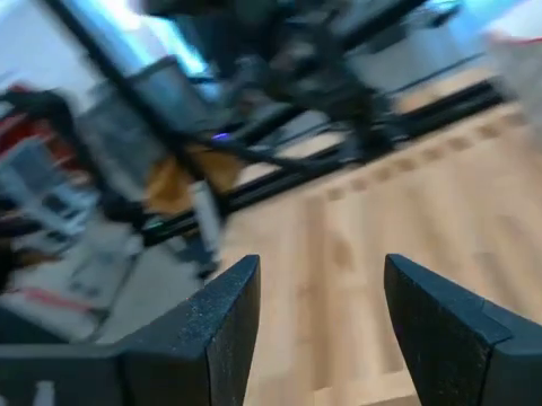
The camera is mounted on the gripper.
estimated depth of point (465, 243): 27 centimeters.
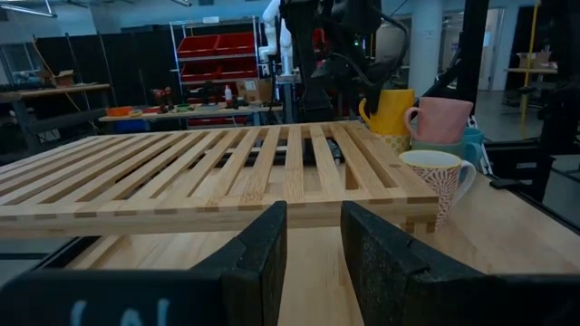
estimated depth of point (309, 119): 69 centimeters.
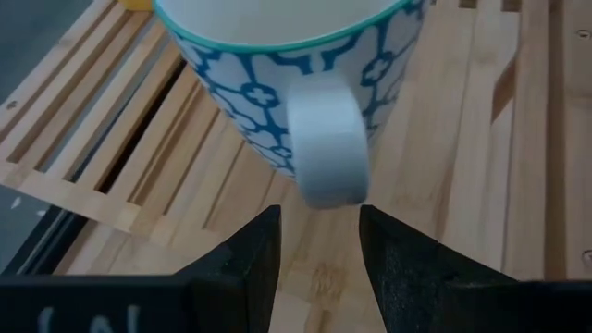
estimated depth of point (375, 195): 16 centimeters.
